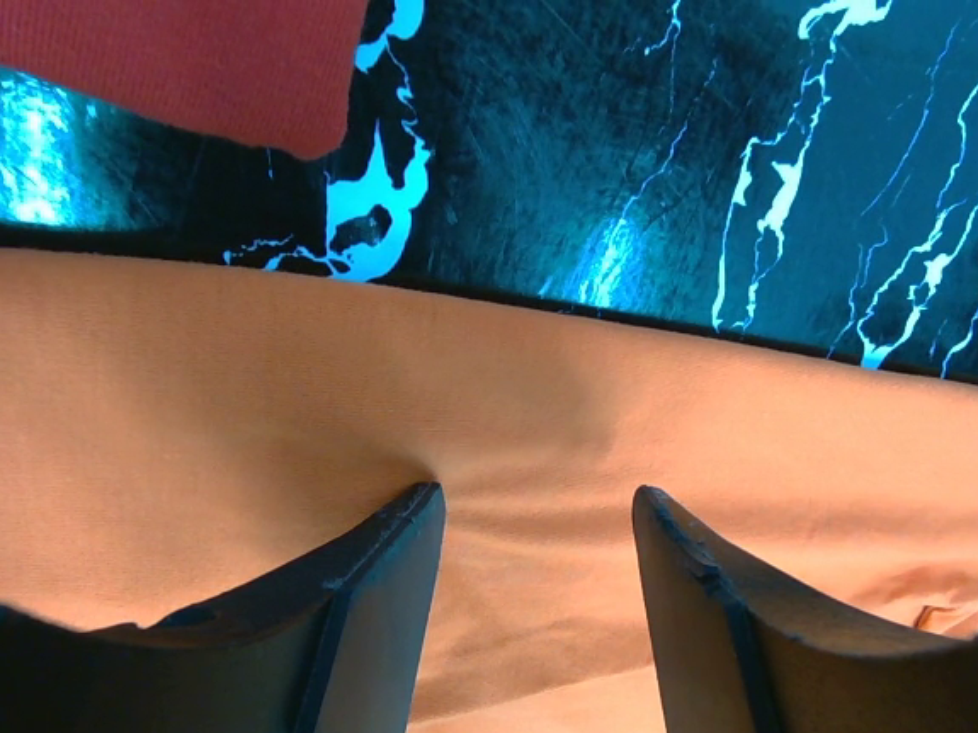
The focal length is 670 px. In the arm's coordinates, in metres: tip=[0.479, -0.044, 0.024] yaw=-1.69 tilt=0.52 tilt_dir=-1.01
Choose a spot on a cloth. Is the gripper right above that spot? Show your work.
Cloth: at (255, 75)
Where the gripper would land: (517, 480)
Offset right in the image ≈ -0.042 m
Offset up in the image ≈ 0.087 m
Image right, in the arm's axes = (cos(yaw), sin(yaw)) = (cos(-1.69), sin(-1.69)) = (-0.119, -0.993)
Image up, in the arm's axes = (-sin(yaw), cos(yaw)) = (0.993, -0.119)
Move = offset right * image right + offset up * image up = -0.042 * (-0.119, -0.993) + 0.087 * (0.993, -0.119) = (0.091, 0.031) m
New position = tip + move = (0.479, -0.044) + (0.091, 0.031) = (0.570, -0.013) m
Length of the move = sqrt(0.091^2 + 0.031^2) = 0.096 m
Lined up (within 0.02 m)? 0.096 >= 0.02, so no
